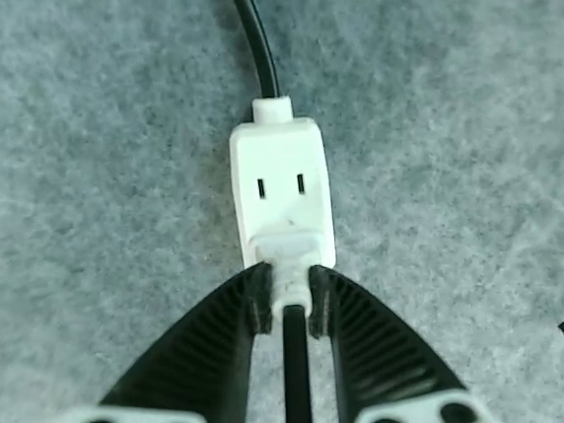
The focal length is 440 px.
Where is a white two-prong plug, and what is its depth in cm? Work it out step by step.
Pixel: (280, 183)
Endpoints: (271, 98), (293, 304)
Span in the image = sqrt((293 - 271)**2 + (304 - 98)**2) = 207 px
Real span ~ 5.3 cm
Depth = focal length * real span / span in the image = 440 * 5.3 / 207 = 11.3 cm
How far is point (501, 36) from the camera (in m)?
0.11
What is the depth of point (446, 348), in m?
0.15
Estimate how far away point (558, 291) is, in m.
0.14
